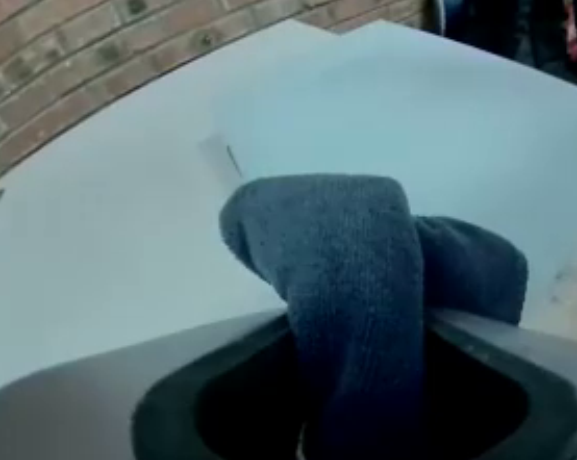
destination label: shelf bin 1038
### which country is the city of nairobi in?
nairobi is in kenya.

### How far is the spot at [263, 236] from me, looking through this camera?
11 centimetres

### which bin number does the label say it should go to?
it should go to bin 1038.

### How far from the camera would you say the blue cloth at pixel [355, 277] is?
9 centimetres

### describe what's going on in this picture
a dark blue fabric item is at the gripper, above a pale white surface with brickwork behind it.

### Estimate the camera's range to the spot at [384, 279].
9 centimetres

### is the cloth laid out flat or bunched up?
it's bunched and folded over, not laid out flat.

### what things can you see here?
there's a dark blue cloth, a pale tabletop, part of a dark gripper and a brick wall.

